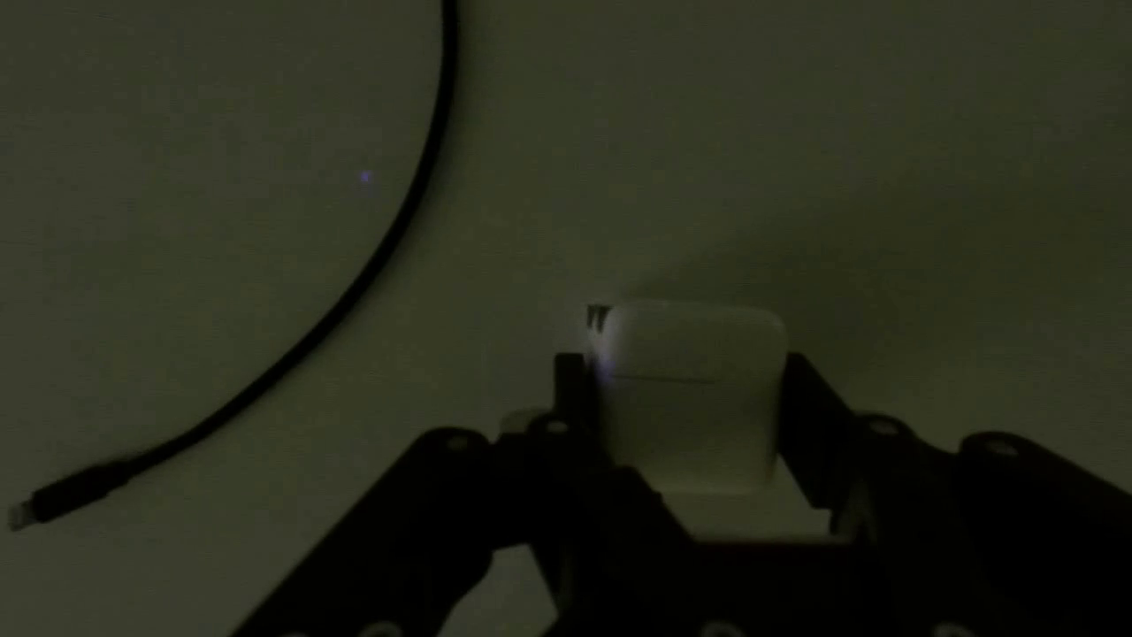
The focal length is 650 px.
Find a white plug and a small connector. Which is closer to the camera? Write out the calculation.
White plug: at (694, 345), depth ~ 14.2 cm
Small connector: at (79, 492), depth ~ 16.4 cm
Comparison: 14.2 < 16.4
Answer: white plug
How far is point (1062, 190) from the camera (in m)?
0.198
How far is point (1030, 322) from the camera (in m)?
0.204
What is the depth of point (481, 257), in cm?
17.4
